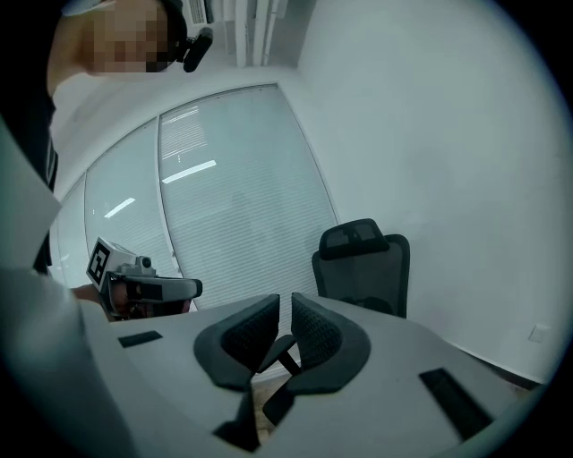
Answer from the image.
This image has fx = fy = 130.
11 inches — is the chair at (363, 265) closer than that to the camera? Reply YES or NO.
NO

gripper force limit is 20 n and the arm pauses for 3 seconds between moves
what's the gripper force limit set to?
20 n

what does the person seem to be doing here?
someone seems to be working with hand-held grippers in an office, though the exact task isn't clear.

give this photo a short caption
fisheye gripper view of an office room

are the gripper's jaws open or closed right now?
slightly open

